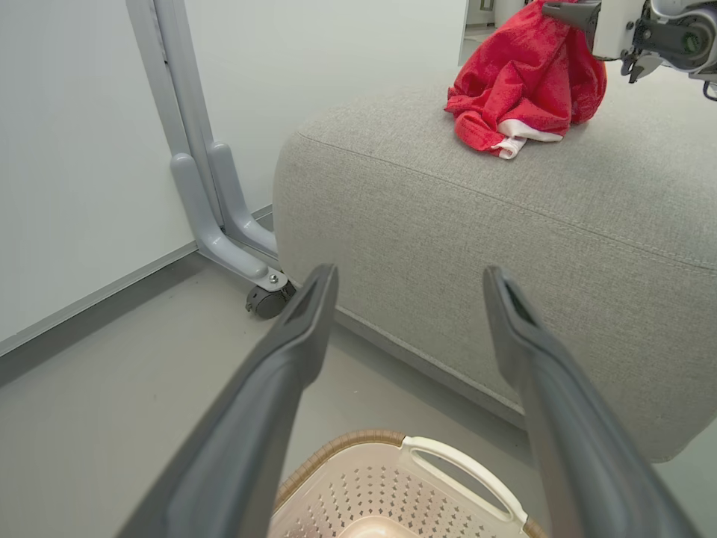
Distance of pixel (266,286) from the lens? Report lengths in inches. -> ~24.7 in
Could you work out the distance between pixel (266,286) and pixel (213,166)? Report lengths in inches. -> ~9.0 in
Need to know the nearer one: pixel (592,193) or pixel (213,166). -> Pixel (592,193)
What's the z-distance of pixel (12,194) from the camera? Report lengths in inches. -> ~18.3 in
